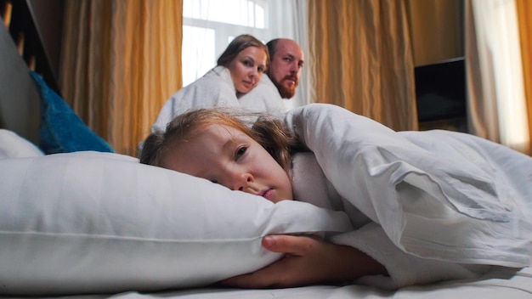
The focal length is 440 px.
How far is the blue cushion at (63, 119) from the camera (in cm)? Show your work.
Edges: (30, 70), (113, 152)
Actual span ≈ 36.7 cm
Span in the image = √((113 - 30)² + (152 - 70)²) = 117 px
Depth = focal length · actual span / span in the image = 440 · 36.7 / 117 = 138.0 cm
